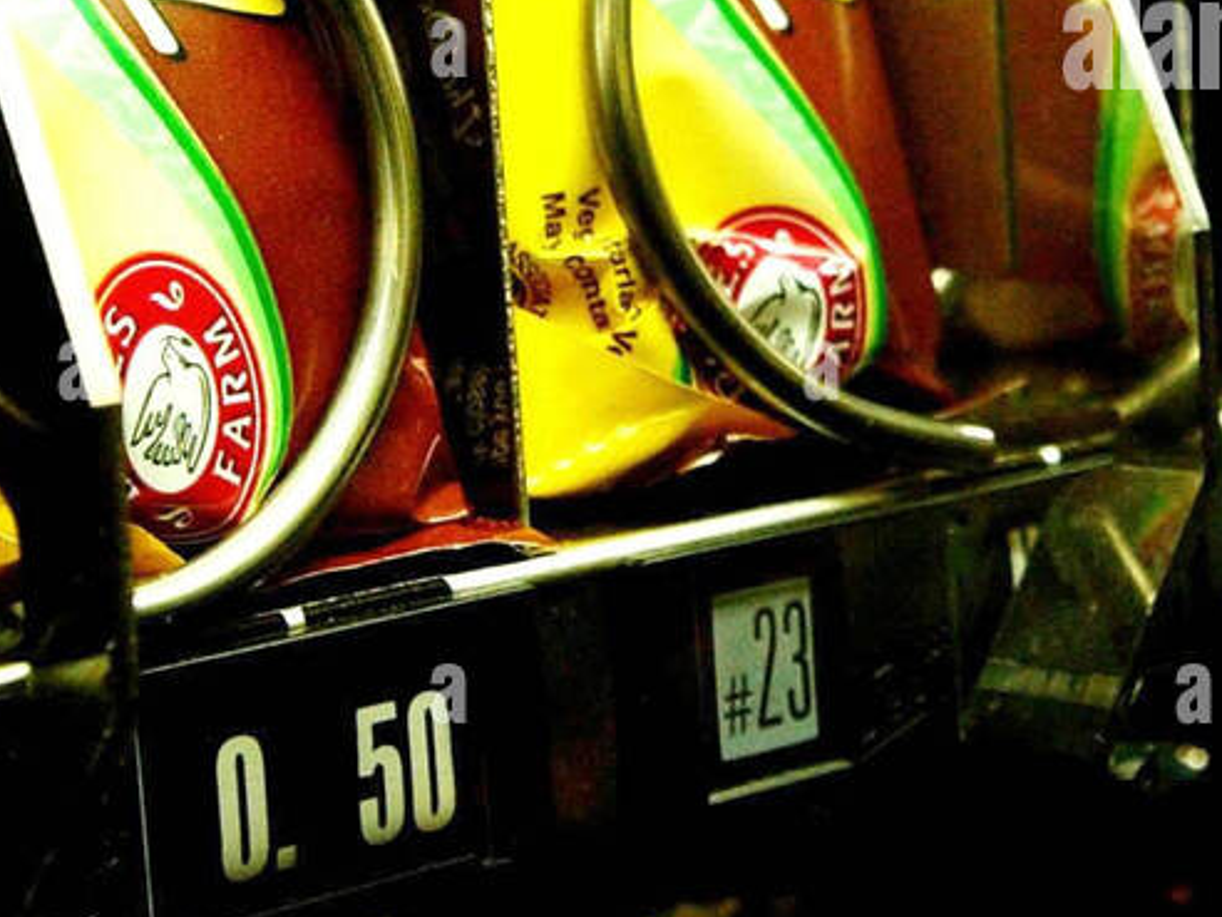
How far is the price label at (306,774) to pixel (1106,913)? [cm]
16.9 centimetres
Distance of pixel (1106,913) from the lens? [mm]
526 millimetres
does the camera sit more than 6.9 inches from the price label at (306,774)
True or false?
true
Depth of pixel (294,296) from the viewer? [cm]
41.8 centimetres
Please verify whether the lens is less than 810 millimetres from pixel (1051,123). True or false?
true
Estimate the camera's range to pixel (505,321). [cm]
42.4 centimetres
